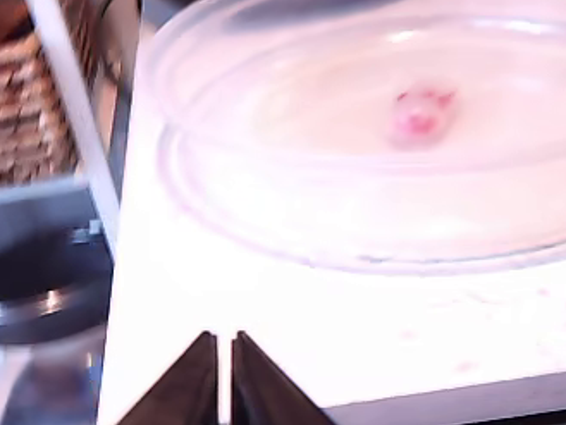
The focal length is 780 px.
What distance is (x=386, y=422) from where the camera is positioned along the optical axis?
0.272 metres

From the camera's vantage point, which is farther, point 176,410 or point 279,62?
point 279,62

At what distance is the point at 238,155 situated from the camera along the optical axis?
1.347ft

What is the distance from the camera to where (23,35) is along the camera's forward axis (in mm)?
683

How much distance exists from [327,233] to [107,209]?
346 mm

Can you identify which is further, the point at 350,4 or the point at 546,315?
the point at 350,4

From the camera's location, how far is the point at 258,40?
0.548 m

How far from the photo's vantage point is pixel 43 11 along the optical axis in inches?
21.44

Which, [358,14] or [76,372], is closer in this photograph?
[358,14]

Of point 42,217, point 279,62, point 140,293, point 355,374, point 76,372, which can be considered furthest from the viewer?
point 42,217

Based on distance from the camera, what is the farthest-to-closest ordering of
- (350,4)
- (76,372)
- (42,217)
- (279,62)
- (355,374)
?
(42,217) → (76,372) → (350,4) → (279,62) → (355,374)

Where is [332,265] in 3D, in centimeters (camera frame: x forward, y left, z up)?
(32.5, -2.0, -2.2)

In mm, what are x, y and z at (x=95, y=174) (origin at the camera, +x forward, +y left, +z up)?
(627, 153, 31)

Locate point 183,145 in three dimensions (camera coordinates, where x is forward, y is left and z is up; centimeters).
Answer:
(43.4, 5.6, 3.8)

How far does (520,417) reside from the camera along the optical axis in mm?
276

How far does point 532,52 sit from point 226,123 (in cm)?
18.1

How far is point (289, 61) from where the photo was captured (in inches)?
20.02

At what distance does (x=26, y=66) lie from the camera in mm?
552

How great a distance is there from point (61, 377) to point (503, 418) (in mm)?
586

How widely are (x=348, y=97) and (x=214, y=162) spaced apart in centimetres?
9.4

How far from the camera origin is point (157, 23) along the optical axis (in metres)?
0.613

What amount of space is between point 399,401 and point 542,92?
224mm

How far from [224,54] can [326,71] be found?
8.5 cm
